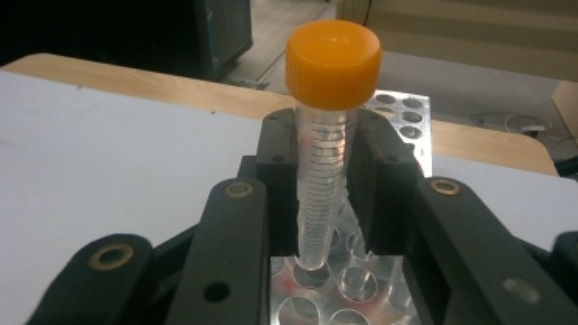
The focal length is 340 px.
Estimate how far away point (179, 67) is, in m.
1.560
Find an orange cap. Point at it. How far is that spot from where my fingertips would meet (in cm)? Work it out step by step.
Where the fingertips would meet: pixel (324, 161), depth: about 11.2 cm
Orange cap: pixel (333, 47), depth: about 6.2 cm
Ahead = object depth - fingertip depth = 6.2 - 11.2 = -5.0 cm
Right of the fingertips: about -0.2 cm
Down from the fingertips: about -2.4 cm
Distance = sqrt(ahead^2 + right^2 + down^2) = sqrt((-5.0)^2 + (-0.2)^2 + (-2.4)^2) = 5.5 cm
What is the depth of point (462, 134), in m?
0.432
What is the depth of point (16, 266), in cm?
24.6
